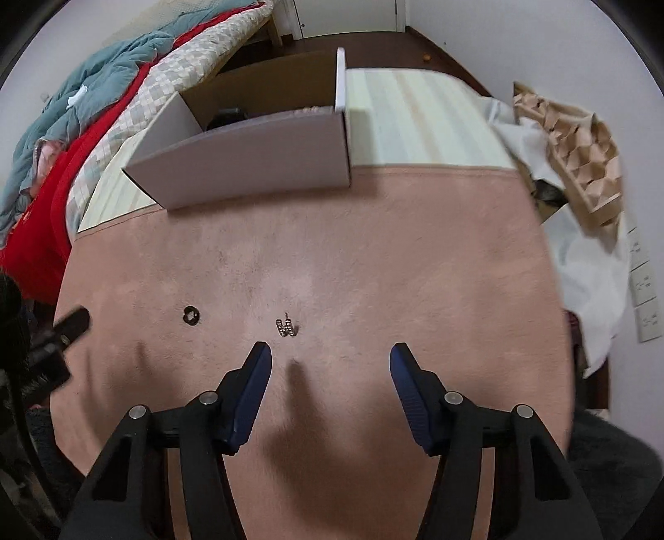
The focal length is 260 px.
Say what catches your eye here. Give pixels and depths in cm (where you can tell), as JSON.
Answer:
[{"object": "small dark ring", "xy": [190, 316]}, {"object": "patterned board", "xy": [581, 158]}, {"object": "white cardboard box", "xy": [249, 153], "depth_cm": 15.0}, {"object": "small silver earring", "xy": [285, 327], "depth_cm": 15.6}, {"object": "pink mat", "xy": [373, 257], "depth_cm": 16.4}]

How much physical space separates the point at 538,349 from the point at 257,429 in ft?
0.629

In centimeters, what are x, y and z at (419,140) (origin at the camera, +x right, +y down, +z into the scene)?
(8.2, -12.9, 19.7)

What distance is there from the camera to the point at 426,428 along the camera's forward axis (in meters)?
0.067

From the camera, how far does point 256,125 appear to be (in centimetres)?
12.8

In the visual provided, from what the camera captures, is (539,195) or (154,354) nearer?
(154,354)

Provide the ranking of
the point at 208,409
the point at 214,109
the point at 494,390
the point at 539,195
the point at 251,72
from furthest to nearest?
the point at 539,195 > the point at 214,109 > the point at 251,72 > the point at 494,390 > the point at 208,409

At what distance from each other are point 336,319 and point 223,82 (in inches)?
10.01

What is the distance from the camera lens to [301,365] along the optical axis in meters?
0.147

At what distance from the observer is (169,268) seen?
0.185m

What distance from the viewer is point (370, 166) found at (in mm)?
191

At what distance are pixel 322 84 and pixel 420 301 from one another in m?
0.220

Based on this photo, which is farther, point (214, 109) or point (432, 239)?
point (214, 109)

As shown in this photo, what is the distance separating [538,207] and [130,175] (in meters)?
0.731

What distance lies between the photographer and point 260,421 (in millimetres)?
137

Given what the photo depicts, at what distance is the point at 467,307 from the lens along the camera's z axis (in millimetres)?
144

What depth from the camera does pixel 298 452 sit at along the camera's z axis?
12.8cm

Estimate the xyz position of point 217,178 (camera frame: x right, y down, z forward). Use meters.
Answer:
(-0.087, -0.080, 0.172)
